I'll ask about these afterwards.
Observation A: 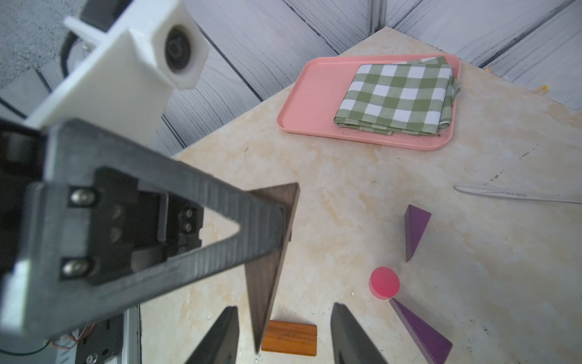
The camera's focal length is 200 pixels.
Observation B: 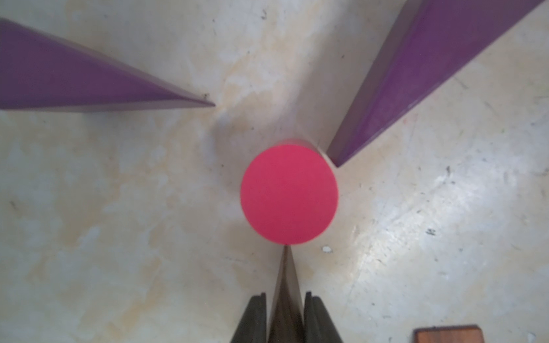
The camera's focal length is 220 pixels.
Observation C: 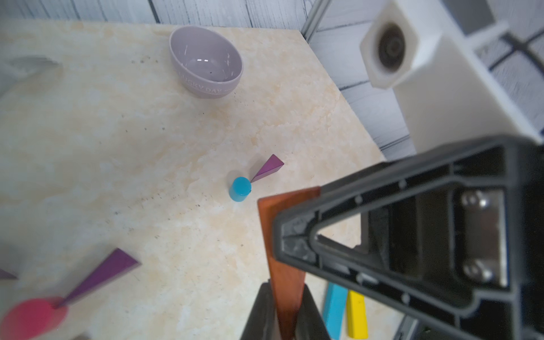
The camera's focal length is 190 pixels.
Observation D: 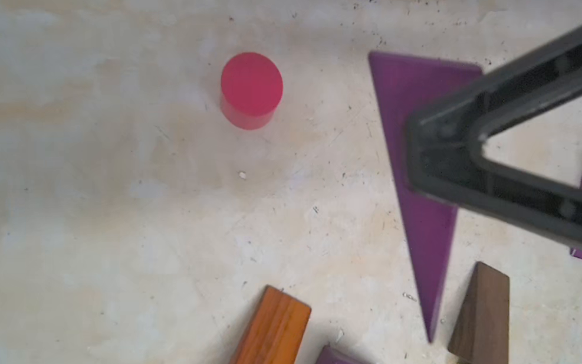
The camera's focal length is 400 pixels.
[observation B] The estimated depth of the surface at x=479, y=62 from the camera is 7.9 centimeters.
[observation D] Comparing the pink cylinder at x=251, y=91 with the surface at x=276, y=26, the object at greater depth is the surface at x=276, y=26.
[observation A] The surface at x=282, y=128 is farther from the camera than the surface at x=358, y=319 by 17.8 centimeters.
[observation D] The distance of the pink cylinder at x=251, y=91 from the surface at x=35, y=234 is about 12.1 centimeters.
